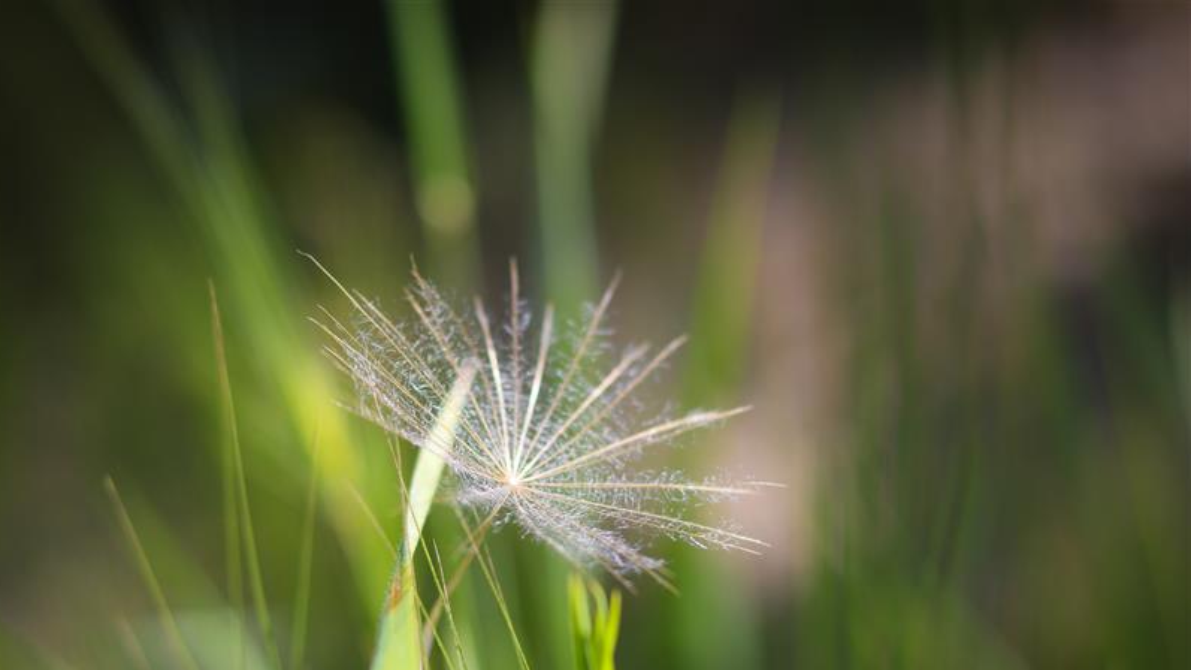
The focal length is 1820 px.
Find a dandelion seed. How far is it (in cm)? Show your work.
Pixel: (537, 420)
Edges: (317, 263), (756, 551)
Span in the image = √((756 - 317)² + (551 - 263)²) = 525 px
Physical span ≈ 3.7 cm
Distance from the camera = focal length × physical span / span in the image = 1820 × 3.7 / 525 = 12.8 cm
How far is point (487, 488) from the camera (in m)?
0.123
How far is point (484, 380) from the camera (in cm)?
13.1
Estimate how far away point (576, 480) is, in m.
0.128
